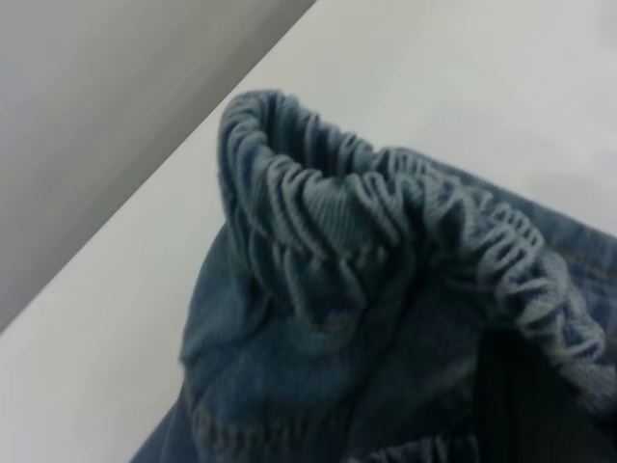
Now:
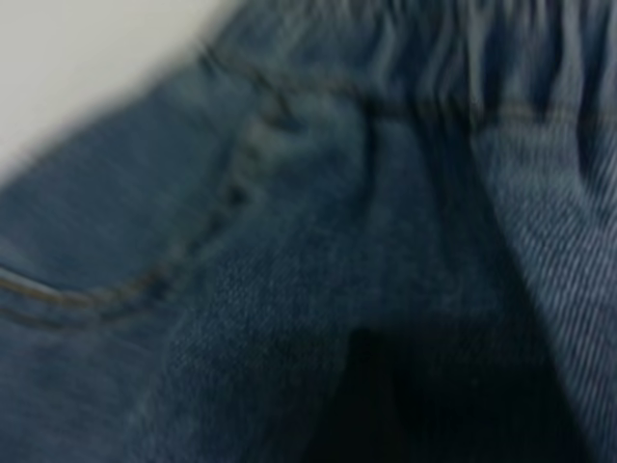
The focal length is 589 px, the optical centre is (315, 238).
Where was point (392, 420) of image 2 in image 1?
on the gripper
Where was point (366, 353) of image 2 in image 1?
on the gripper
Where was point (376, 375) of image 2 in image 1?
on the gripper
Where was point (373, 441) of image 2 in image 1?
on the gripper
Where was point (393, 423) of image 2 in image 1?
on the gripper
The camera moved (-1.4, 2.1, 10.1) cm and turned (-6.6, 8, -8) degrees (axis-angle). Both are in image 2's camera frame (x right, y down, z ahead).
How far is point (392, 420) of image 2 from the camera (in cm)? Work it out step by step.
Match in image 1: it moves with the camera, so can't triangulate
Estimated depth ~ 9.2 cm
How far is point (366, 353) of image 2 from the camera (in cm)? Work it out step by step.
Match in image 1: it moves with the camera, so can't triangulate
Estimated depth ~ 11.4 cm
